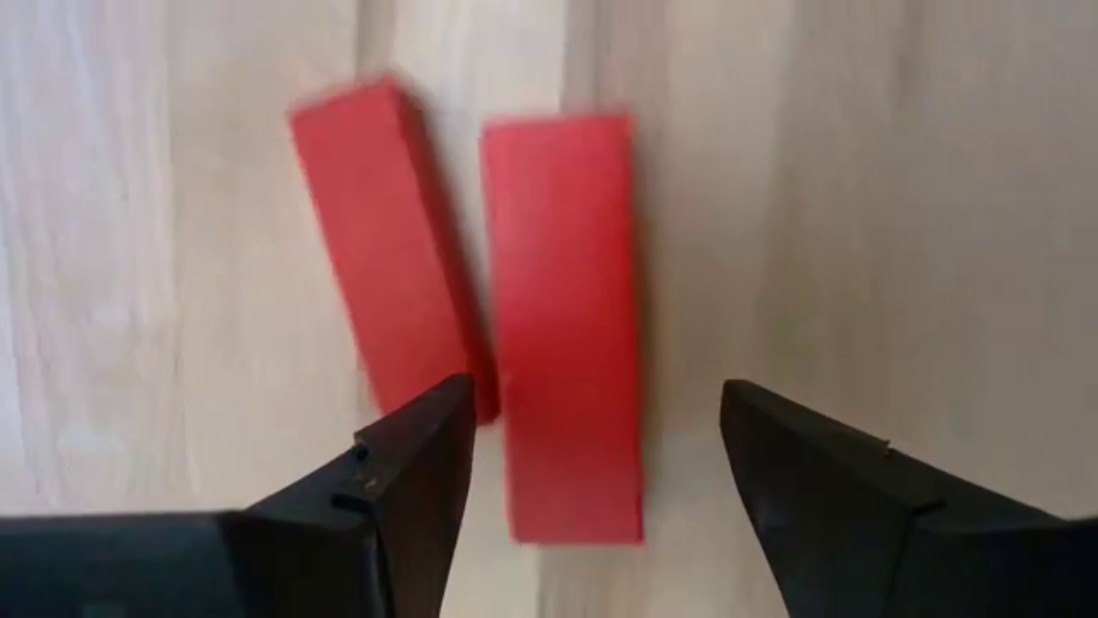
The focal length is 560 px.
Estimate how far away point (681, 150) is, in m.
0.128
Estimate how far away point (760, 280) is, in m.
0.130
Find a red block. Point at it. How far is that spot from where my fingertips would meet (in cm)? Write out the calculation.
Where the fingertips would meet: at (605, 411), depth ~ 11.0 cm
Red block: at (558, 182), depth ~ 11.4 cm
Forward = object depth - fingertip depth = 11.4 - 11.0 = 0.4 cm
Right of the fingertips ~ -0.9 cm
Down from the fingertips ~ -4.6 cm
Straight-line distance = sqrt(forward**2 + right**2 + down**2) = sqrt(0.4**2 + (-0.9)**2 + (-4.6)**2) = 4.7 cm
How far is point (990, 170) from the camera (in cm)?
12.2
